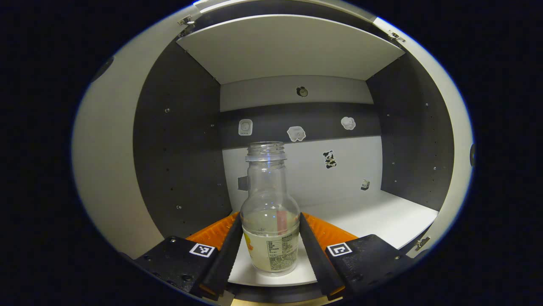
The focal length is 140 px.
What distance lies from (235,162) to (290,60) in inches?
13.28

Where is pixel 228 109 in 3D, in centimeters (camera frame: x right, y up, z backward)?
(-12.0, 14.8, -34.8)

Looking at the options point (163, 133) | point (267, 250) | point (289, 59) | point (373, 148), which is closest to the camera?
point (267, 250)

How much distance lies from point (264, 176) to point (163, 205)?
139 millimetres

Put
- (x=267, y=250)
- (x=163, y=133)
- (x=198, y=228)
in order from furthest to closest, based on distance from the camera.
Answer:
(x=198, y=228)
(x=163, y=133)
(x=267, y=250)

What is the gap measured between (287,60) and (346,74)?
0.202 metres

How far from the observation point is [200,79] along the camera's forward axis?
0.758 ft

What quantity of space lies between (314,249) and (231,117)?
36.4 cm

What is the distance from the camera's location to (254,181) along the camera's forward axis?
0.393 ft

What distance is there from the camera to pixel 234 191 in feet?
1.145

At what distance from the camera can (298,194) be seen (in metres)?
0.340

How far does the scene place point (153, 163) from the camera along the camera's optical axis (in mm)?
119

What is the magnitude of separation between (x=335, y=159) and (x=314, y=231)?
10.84 inches

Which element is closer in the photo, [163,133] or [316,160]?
[163,133]

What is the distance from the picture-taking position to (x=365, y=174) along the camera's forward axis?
326 millimetres

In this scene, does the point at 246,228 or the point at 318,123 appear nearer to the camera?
the point at 246,228

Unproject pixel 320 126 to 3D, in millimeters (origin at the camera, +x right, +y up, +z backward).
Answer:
(130, 86, -330)

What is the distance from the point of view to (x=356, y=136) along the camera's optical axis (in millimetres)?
323

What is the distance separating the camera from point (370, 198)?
1.002 ft

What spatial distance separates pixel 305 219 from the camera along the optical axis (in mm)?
123

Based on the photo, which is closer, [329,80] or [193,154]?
[193,154]

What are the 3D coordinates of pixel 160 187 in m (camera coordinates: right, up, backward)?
(-0.137, -0.045, -0.124)

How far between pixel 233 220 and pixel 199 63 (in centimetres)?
35.4
